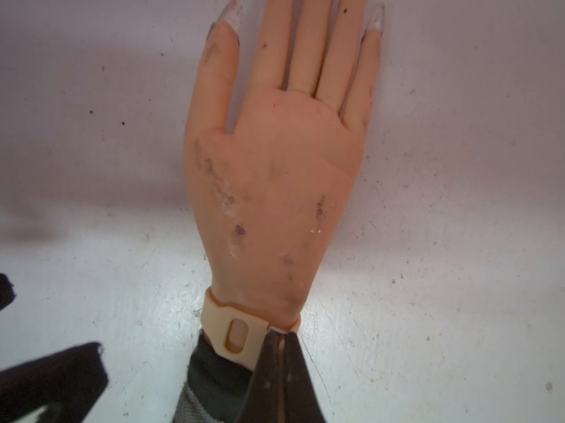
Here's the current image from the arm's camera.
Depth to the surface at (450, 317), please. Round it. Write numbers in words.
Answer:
fifteen centimetres
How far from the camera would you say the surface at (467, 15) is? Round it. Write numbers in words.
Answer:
fourteen centimetres
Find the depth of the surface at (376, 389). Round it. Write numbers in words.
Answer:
sixteen centimetres
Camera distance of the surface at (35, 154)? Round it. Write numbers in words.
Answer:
fourteen centimetres
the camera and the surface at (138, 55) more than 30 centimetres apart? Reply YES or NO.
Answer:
NO
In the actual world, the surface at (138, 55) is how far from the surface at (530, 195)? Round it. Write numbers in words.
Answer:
twenty-five centimetres
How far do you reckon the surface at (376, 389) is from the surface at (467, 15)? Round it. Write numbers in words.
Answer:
twenty-three centimetres
